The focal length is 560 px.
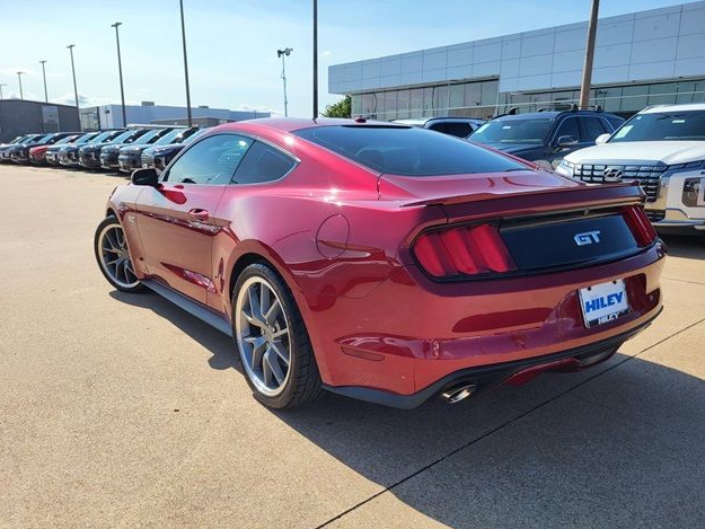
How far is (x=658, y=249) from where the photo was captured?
2836mm

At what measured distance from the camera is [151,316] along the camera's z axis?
4.45m

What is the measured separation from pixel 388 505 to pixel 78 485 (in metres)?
1.28

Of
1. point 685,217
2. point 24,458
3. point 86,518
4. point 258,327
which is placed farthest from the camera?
point 685,217

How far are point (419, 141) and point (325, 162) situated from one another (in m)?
0.83

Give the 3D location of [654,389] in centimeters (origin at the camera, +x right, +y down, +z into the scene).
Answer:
(166, 69, 309)

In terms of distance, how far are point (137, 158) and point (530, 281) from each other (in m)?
17.3

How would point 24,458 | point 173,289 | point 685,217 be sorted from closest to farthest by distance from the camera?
1. point 24,458
2. point 173,289
3. point 685,217

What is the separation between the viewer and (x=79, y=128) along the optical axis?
60099mm

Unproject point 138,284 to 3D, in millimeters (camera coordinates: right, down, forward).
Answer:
(-1860, 176, 4900)

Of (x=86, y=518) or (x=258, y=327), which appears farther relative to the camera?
(x=258, y=327)

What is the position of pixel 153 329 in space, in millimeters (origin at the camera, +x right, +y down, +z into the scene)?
(-1452, 478, 4129)

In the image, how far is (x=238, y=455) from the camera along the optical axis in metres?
2.54

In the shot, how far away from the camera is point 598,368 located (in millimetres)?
3366

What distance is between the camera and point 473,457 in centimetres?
249

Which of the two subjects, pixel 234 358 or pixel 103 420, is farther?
pixel 234 358

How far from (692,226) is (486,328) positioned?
5190 mm

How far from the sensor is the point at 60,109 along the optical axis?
5857 centimetres

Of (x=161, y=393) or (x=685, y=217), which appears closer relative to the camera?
(x=161, y=393)

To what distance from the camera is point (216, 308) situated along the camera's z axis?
3458mm

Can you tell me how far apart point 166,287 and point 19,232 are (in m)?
5.62

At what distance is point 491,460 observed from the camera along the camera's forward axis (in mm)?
2467

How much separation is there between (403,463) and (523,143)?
7546mm
